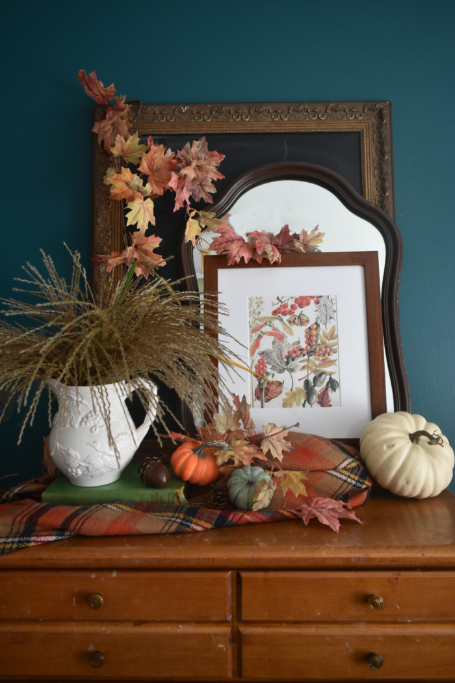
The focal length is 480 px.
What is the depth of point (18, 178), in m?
1.089
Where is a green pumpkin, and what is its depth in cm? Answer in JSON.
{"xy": [246, 486], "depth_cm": 78.9}
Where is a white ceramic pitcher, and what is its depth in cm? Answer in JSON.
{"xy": [91, 432], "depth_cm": 77.6}
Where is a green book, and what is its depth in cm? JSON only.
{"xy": [112, 490], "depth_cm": 80.6}
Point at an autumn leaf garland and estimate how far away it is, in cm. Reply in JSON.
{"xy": [151, 167], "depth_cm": 98.8}
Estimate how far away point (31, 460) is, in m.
1.086
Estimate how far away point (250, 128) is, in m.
1.050
